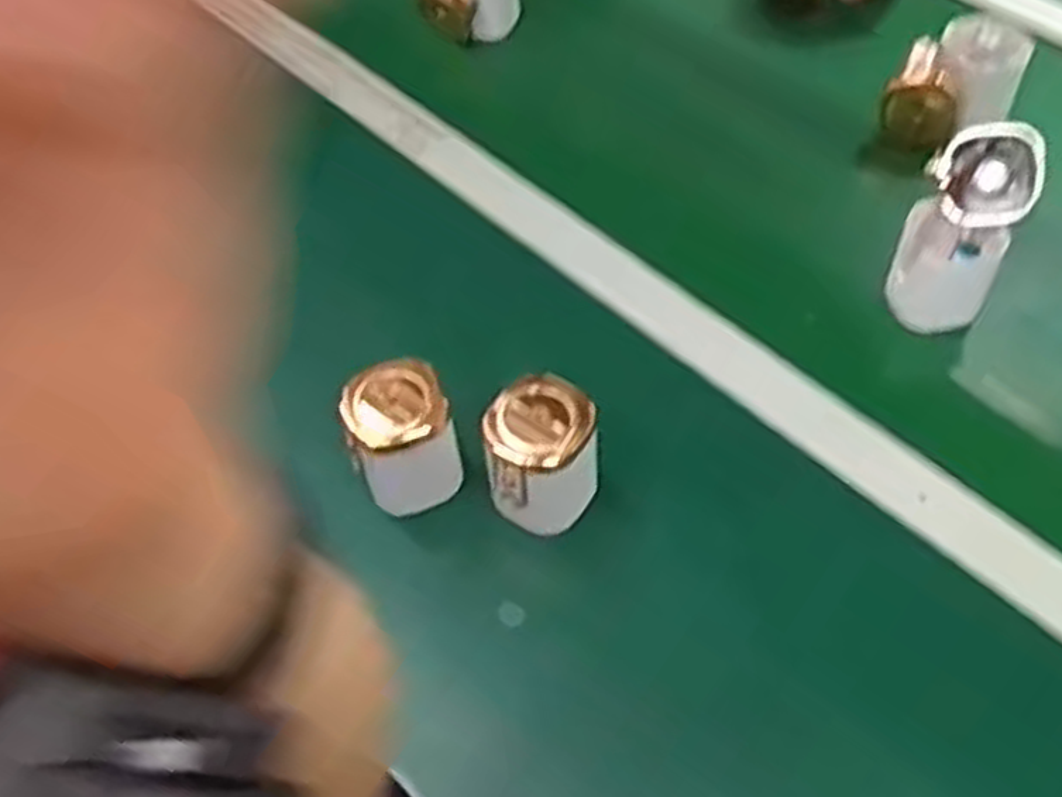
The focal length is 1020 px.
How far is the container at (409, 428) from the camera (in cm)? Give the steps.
Opposite edges: (379, 363), (424, 513)
Actual span: about 8.8 cm
Apparent span = sqrt((424 - 379)^2 + (513 - 363)^2) = 157 px
Distance from the camera = focal length * actual span / apparent span = 1020 * 8.8 / 157 = 57.2 cm
